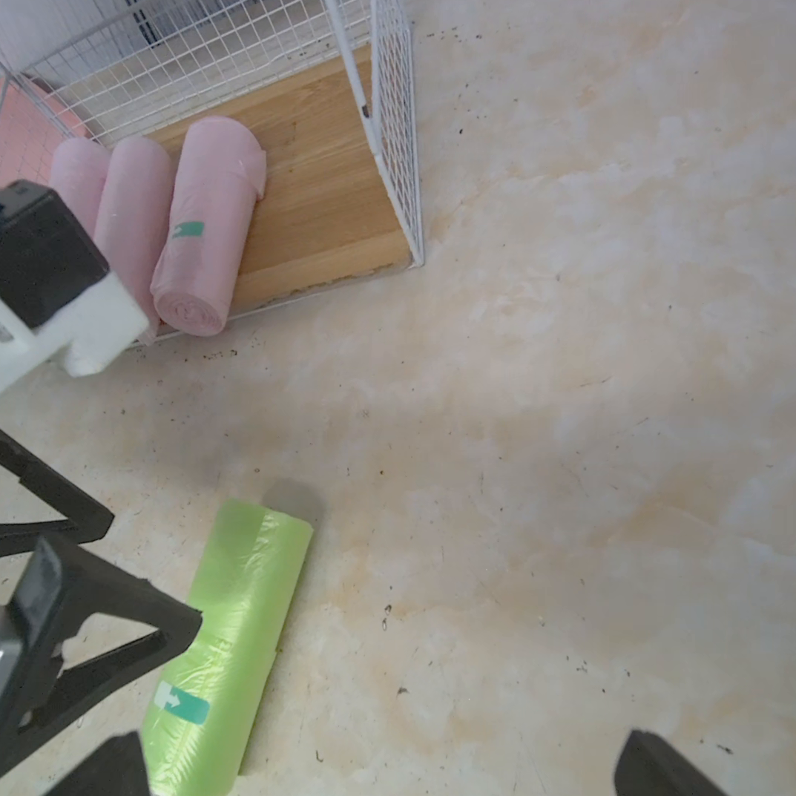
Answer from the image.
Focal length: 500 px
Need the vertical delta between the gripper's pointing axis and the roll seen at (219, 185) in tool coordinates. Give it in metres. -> 0.093 up
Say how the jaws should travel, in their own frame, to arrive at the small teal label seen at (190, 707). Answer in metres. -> 0.089 left, 0.103 down, 0.091 forward
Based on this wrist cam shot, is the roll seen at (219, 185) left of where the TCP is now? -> Yes
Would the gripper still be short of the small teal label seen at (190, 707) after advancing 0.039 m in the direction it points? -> Yes
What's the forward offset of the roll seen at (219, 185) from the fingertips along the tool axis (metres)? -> 0.280
